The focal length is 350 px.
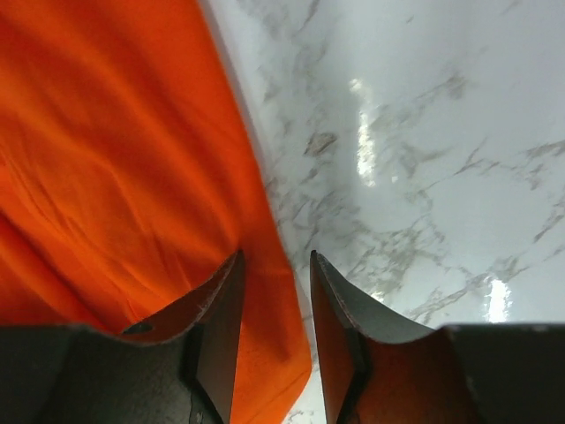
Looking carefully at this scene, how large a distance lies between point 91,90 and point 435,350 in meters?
0.14

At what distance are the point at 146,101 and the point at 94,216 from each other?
0.05 metres

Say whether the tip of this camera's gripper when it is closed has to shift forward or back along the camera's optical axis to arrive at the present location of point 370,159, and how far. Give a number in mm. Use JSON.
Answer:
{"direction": "back", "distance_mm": 18}

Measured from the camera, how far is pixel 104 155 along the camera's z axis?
0.13m

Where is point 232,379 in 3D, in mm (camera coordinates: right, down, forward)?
(-16, 54, 111)

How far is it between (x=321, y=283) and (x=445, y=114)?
0.07m

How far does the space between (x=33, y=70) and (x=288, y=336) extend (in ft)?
0.49

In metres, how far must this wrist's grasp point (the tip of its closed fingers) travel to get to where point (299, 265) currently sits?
0.01

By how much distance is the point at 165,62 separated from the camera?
11.9 centimetres

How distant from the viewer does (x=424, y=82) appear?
4.64 inches

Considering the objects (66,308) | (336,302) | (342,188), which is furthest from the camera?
(66,308)

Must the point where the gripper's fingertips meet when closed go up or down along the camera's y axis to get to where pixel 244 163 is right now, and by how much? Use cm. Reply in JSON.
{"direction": "up", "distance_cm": 3.9}

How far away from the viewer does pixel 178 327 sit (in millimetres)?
74

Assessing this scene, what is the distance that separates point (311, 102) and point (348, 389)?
93 millimetres

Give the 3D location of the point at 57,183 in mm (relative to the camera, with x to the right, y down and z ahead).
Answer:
(-88, -12, 135)

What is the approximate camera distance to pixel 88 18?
114mm

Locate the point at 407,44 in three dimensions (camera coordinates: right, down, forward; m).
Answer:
(0.042, -0.056, 0.113)

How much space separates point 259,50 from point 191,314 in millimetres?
88

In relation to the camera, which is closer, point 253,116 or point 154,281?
point 253,116

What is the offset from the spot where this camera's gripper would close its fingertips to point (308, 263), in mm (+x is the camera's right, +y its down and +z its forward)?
(14, 2, 4)

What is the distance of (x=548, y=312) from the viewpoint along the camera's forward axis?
0.16 m

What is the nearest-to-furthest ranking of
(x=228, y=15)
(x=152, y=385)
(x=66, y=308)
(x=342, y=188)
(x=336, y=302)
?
(x=152, y=385), (x=336, y=302), (x=228, y=15), (x=342, y=188), (x=66, y=308)

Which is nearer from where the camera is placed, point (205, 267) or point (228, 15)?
point (228, 15)

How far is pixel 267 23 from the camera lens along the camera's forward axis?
113mm

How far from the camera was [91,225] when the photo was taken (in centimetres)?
14.1

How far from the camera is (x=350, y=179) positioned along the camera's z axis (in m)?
0.14

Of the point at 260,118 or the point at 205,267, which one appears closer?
the point at 260,118
